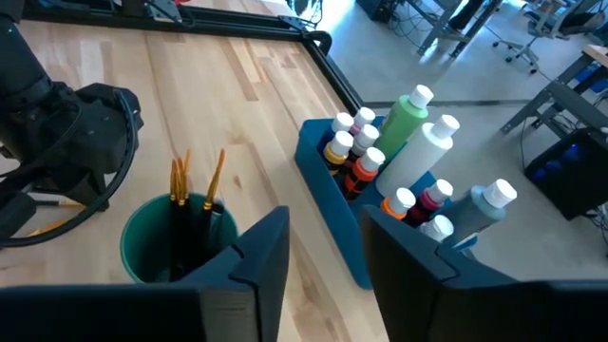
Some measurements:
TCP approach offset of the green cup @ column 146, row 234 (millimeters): 125
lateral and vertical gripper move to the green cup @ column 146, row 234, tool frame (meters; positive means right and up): -0.141, -0.086
